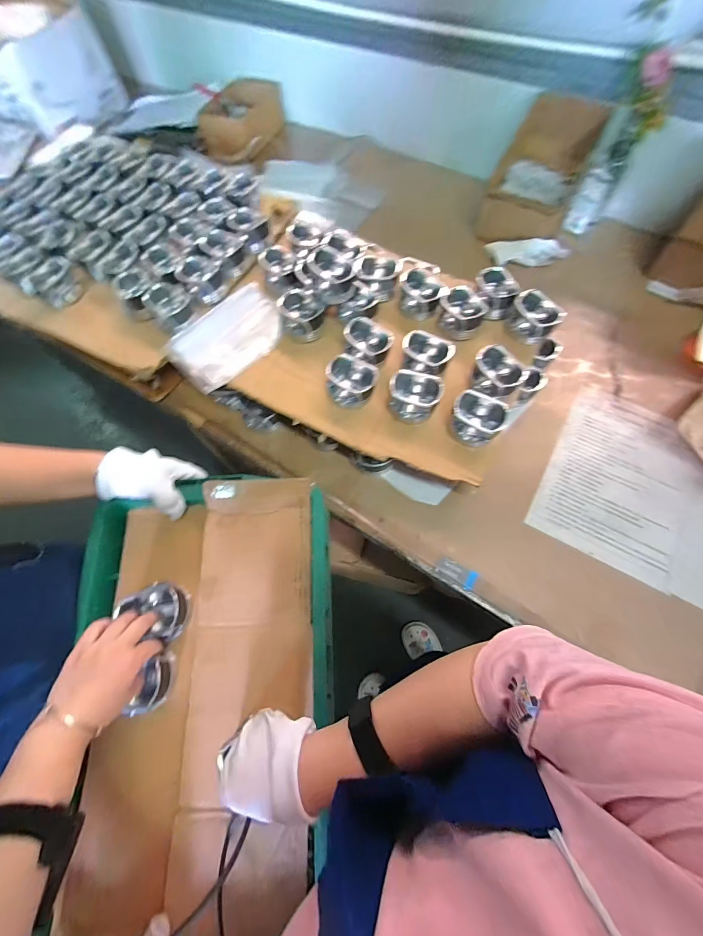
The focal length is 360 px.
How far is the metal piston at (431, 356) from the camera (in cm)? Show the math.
Edge pixels: (402, 350), (455, 350)
Actual size ≈ 8.7 cm
Size in pixels = 455 - 402 = 53 px
Depth = focal length · actual size / size in pixels = 360 · 8.7 / 53 = 59.1 cm
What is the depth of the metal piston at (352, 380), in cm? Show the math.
Edge pixels: (344, 353), (344, 408)
Actual size ≈ 8.7 cm
Size in pixels = 408 - 353 = 55 px
Depth = focal length · actual size / size in pixels = 360 · 8.7 / 55 = 56.9 cm
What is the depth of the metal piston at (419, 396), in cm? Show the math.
Edge pixels: (389, 393), (443, 393)
Actual size ≈ 8.3 cm
Size in pixels = 443 - 389 = 54 px
Depth = focal length · actual size / size in pixels = 360 · 8.3 / 54 = 55.3 cm
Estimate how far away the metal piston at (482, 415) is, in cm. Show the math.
Edge pixels: (451, 409), (504, 428)
Actual size ≈ 8.2 cm
Size in pixels = √((504 - 451)² + (428 - 409)²) = 56 px
Depth = focal length · actual size / size in pixels = 360 · 8.2 / 56 = 52.7 cm
